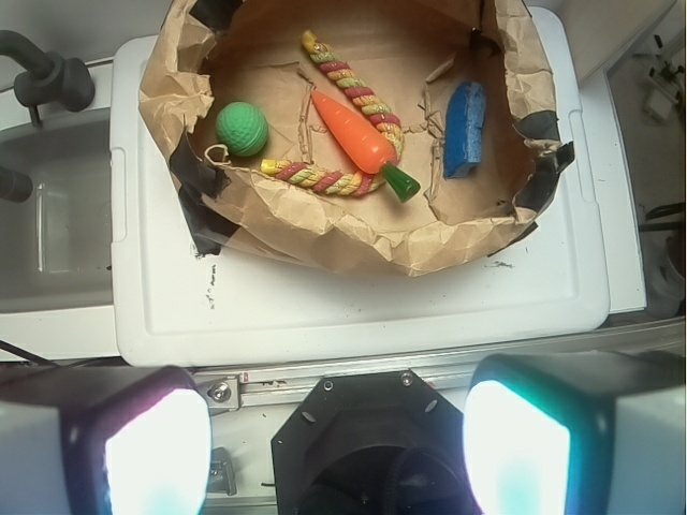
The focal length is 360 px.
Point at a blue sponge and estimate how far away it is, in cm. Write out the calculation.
Location: (462, 149)
Endpoints: (460, 177), (468, 82)
Size in pixels = sqrt((468 - 460)^2 + (177 - 82)^2) = 95 px
Physical size ≈ 7.7 cm
Distance = focal length * physical size / size in pixels = 360 * 7.7 / 95 = 29.2 cm
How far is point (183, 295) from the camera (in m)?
0.28
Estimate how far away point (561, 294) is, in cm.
28.1
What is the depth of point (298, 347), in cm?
28.0
